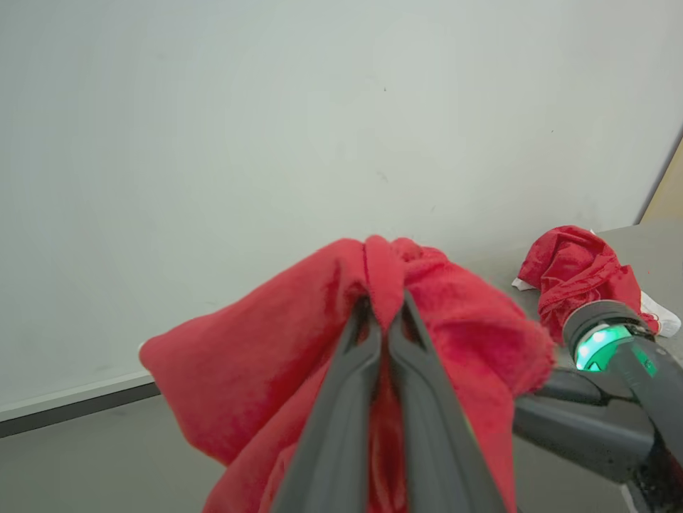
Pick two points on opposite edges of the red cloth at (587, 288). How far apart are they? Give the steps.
Physical size: about 14.2 cm
Edge pixels: (539, 314), (630, 267)
Size in the image = sqrt((630 - 539)^2 + (314 - 267)^2) = 102 px
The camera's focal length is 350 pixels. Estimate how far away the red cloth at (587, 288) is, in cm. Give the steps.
Distance = focal length * physical size / size in the image = 350 * 14.2 / 102 = 48.7 cm
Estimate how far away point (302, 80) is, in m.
0.550
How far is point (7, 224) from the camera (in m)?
0.437
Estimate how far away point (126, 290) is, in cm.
56.0
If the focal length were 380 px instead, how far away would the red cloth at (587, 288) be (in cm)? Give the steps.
Distance = focal length * physical size / size in the image = 380 * 14.2 / 102 = 52.9 cm
